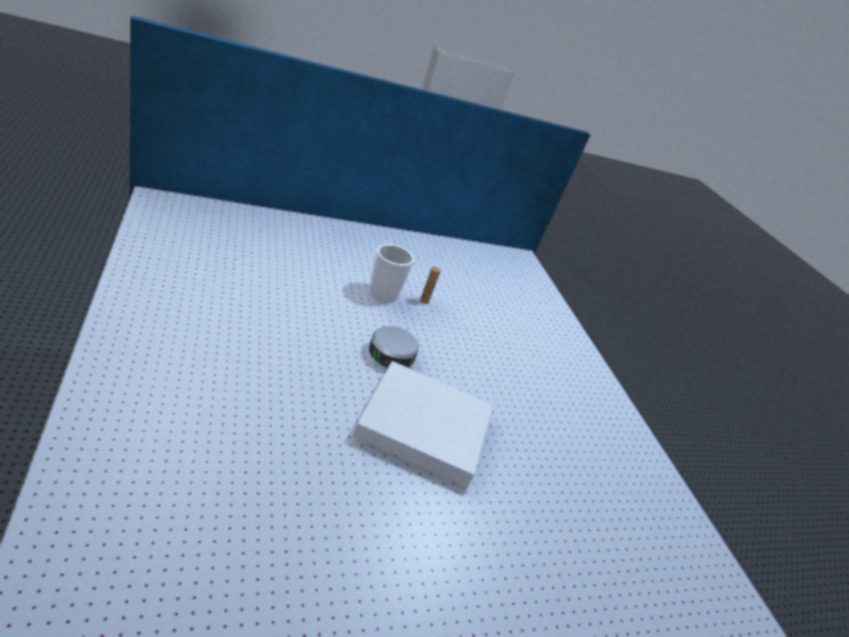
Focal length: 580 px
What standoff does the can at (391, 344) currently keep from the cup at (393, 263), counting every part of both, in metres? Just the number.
0.109
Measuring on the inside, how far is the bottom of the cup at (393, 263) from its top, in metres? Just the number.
0.094
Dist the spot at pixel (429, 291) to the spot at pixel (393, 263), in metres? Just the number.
0.117
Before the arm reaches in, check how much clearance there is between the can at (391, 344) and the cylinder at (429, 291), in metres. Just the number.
0.152
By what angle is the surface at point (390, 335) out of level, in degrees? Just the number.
0
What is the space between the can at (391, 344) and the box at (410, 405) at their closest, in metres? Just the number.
0.010
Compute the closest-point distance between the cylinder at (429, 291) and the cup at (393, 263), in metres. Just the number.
0.041
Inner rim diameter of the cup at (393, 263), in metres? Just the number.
0.066
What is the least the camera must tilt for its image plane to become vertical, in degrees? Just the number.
34
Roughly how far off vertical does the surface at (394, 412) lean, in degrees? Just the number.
90
